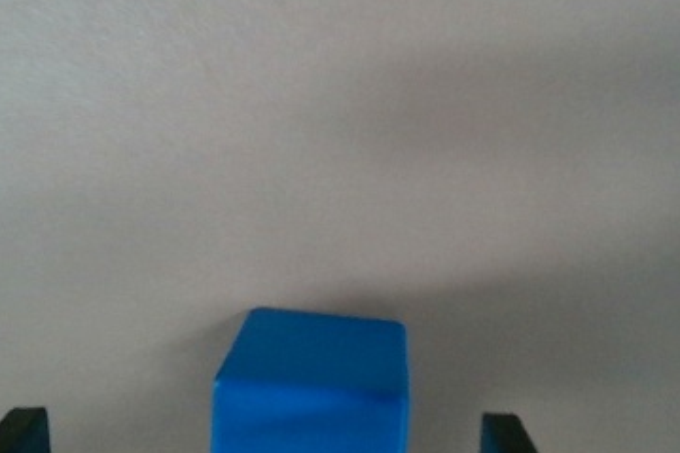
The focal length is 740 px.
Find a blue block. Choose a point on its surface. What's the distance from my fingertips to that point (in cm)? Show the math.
Where the fingertips would meet: at (272, 431), depth: about 16.4 cm
Blue block: at (311, 442), depth: about 18.1 cm
Ahead = object depth - fingertip depth = 18.1 - 16.4 = 1.7 cm
Right of the fingertips: about 0.8 cm
Down from the fingertips: about 0.9 cm
Straight-line distance = sqrt(ahead^2 + right^2 + down^2) = sqrt(1.7^2 + 0.8^2 + 0.9^2) = 2.1 cm
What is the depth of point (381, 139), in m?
0.22
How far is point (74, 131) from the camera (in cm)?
22.5
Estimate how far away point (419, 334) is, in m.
0.23
